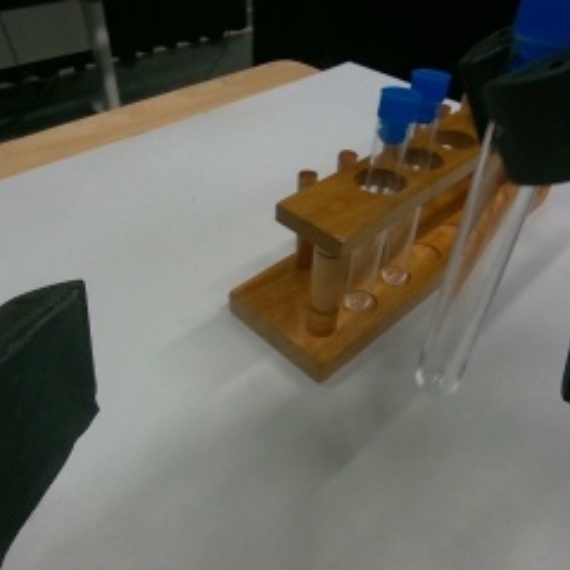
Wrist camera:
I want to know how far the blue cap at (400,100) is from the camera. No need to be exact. About 20 centimeters
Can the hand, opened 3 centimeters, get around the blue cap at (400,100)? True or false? True
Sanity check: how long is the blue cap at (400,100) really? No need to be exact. About 2 centimeters
